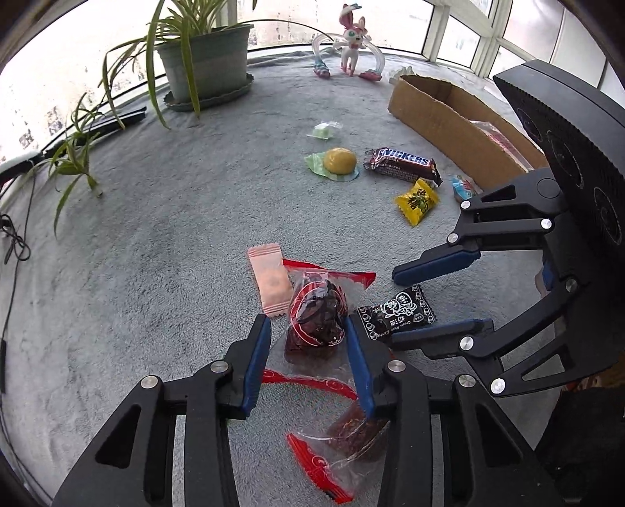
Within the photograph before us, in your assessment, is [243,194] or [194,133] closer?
[243,194]

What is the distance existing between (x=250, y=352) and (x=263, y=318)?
2.6 centimetres

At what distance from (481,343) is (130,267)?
0.228 m

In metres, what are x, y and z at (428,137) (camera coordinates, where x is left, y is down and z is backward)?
(-0.157, -0.159, -0.256)

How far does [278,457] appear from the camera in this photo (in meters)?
0.099

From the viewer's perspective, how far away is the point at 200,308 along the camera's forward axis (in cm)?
14.0

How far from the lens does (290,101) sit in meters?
0.286

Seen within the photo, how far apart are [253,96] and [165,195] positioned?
22.1 cm

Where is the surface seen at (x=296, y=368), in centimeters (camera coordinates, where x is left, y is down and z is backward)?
(0.6, 5.4, -11.1)

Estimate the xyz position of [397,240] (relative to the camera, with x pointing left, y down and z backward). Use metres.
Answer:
(-0.068, -0.015, -0.176)

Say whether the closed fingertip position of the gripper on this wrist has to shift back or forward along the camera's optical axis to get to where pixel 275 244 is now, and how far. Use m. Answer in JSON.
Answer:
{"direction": "forward", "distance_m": 0.034}

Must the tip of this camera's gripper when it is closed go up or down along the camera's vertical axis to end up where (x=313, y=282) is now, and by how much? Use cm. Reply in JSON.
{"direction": "up", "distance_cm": 2.3}

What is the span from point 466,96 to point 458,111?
37mm

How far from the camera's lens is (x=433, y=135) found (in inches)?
9.64

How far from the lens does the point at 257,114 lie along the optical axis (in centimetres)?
26.3

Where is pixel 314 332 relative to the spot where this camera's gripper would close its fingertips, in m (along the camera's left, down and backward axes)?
(-0.003, -0.001, 0.024)

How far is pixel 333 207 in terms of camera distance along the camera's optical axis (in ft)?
0.615

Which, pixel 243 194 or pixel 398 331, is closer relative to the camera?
pixel 398 331

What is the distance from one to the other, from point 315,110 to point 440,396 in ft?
1.063

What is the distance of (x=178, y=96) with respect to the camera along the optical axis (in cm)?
25.9

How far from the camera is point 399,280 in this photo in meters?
0.151

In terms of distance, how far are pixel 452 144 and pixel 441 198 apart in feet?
0.300

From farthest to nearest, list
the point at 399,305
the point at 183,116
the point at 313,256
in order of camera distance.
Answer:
the point at 183,116 > the point at 313,256 > the point at 399,305

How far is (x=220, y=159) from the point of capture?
0.212 m

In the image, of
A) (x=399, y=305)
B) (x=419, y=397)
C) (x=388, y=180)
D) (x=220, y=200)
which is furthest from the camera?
(x=388, y=180)

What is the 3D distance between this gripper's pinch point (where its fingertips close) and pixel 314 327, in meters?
0.024
